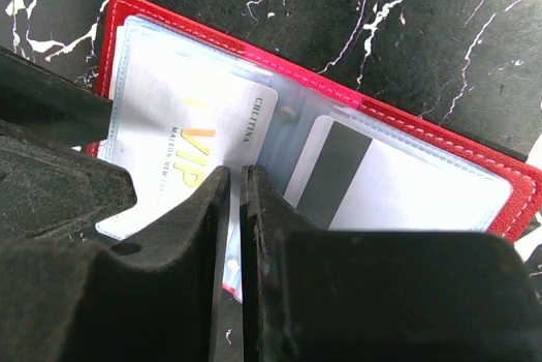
If this photo were rotated a quarter turn anticlockwise, which part would the pale credit card located at [187, 117] end up in, top or bottom?
bottom
Which way, left or right, should you tell someone standing behind the camera and facing the same way to turn so the pale credit card located at [187, 117] is straight ahead?
left
